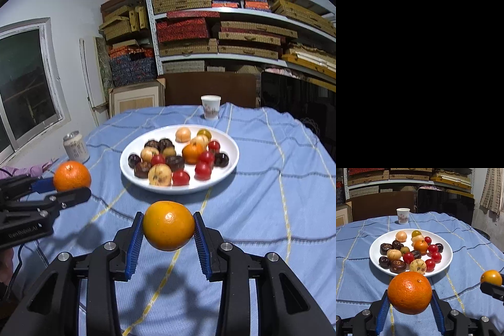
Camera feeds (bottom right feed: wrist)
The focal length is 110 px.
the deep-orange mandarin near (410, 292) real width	44 mm
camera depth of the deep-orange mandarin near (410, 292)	93 mm
